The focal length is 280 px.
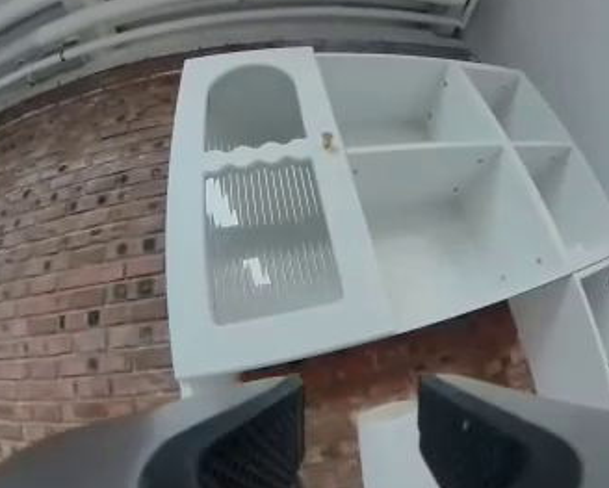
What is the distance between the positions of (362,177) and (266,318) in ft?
1.171

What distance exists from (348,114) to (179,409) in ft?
2.800

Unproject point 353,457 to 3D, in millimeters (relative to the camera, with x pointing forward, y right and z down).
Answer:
(562, 96, 505)

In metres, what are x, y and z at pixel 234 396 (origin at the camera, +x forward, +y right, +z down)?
(0.094, -0.026, 0.054)

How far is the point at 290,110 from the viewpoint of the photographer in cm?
51.6

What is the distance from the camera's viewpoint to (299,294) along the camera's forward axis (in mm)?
387

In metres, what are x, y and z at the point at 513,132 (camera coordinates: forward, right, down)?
(0.746, 0.698, -0.388)

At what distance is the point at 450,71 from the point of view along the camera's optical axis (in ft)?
2.126

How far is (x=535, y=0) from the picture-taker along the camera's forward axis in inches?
28.23

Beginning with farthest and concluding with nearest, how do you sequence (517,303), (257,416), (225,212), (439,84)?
(439,84)
(517,303)
(225,212)
(257,416)

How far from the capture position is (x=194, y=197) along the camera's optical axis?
0.437 metres

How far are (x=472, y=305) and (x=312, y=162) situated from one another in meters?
0.355

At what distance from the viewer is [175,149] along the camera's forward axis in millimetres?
474

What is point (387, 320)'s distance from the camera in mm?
364

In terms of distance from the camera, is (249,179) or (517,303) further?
(517,303)

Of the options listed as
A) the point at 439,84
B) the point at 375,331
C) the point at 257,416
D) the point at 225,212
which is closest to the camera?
the point at 257,416

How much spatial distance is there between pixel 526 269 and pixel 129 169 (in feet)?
3.868

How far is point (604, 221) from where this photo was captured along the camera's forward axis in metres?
0.483

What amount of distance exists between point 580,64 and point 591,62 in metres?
0.051

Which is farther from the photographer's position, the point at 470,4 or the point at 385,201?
the point at 470,4

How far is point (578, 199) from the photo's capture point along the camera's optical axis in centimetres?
55.1

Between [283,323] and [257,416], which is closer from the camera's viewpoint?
[257,416]

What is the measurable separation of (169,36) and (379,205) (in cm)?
123.0
